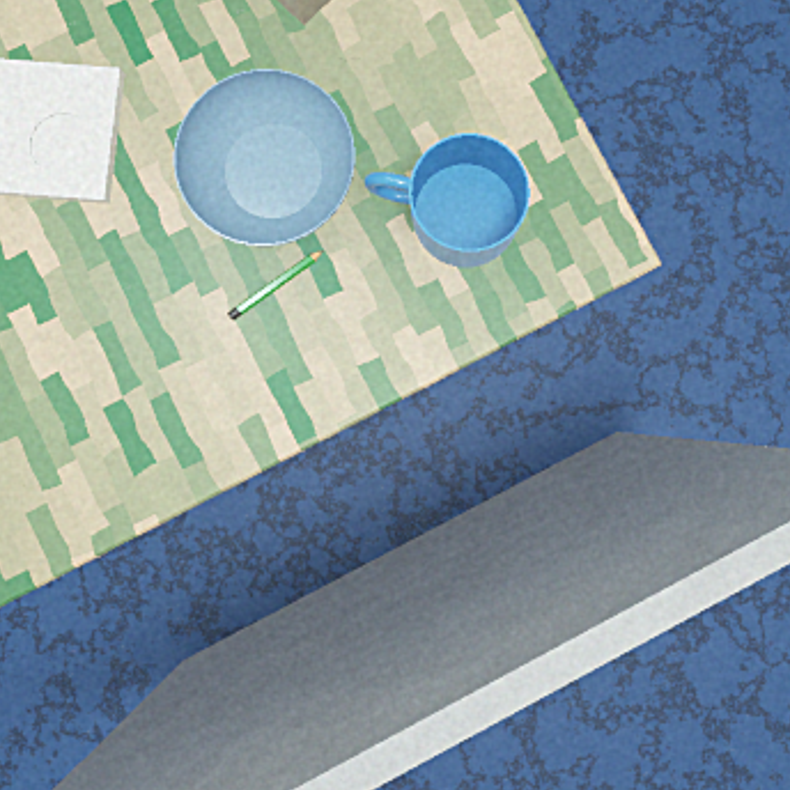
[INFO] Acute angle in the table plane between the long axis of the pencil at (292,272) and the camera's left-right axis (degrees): 36 deg
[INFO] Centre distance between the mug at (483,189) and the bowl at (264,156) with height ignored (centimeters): 15.7 centimetres
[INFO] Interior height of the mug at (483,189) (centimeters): 7.3 centimetres
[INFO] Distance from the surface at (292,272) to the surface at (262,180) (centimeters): 7.8 centimetres
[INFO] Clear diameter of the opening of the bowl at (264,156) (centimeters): 13.4 centimetres
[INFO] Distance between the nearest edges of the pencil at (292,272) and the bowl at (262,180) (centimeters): 2.2 centimetres
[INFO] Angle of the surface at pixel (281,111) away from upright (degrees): 53 deg
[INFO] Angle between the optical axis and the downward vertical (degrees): 2 deg
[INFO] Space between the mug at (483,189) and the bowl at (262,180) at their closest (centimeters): 1.0 centimetres
